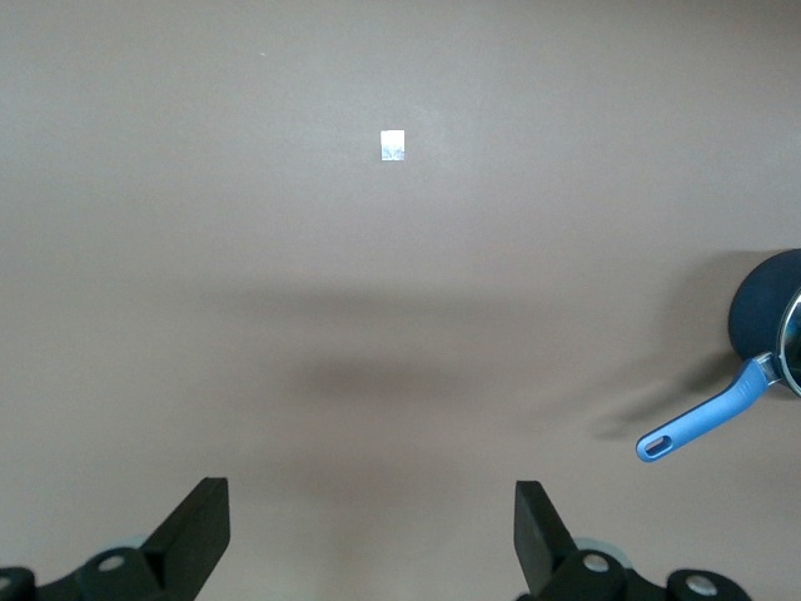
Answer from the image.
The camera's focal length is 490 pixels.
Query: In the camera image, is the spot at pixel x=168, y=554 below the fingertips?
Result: yes
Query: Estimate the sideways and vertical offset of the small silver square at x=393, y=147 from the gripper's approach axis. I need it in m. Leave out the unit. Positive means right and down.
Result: (-0.002, -0.199)
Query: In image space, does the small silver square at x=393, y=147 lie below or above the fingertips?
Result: above
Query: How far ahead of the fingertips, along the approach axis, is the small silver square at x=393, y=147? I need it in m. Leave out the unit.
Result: 0.367
